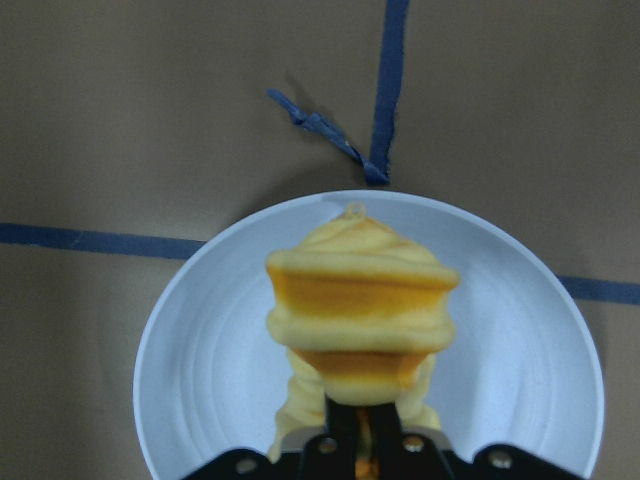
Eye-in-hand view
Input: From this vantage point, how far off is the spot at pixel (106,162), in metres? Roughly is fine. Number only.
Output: 0.21
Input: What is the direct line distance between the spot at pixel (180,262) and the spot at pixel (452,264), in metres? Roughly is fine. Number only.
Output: 0.12
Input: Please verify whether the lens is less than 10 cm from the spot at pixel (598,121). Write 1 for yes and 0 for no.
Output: 0
